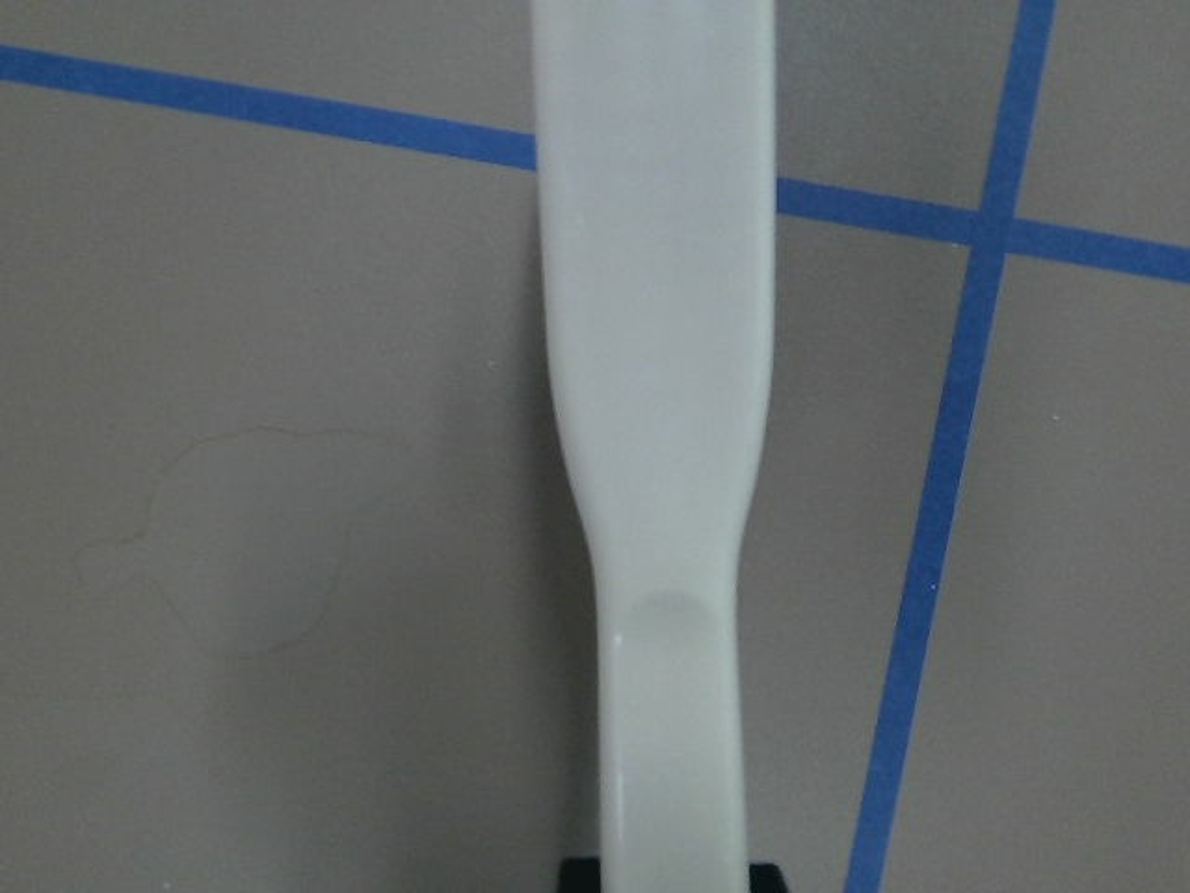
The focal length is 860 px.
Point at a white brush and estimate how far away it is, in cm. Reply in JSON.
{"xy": [655, 88], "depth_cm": 11.2}
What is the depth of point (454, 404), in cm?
25.1
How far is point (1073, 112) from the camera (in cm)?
24.3
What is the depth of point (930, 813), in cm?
25.0
